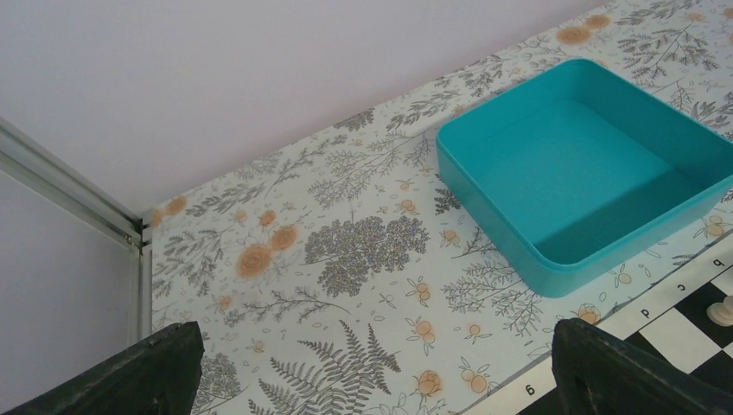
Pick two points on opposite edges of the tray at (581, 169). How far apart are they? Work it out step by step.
Physical size ≈ 19.5 cm
Edge pixels: (479, 224), (676, 111)
Size in the image = √((676 − 479)² + (224 − 111)²) = 227 px
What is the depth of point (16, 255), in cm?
33.8
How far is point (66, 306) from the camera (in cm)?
36.6
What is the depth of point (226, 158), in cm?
49.9
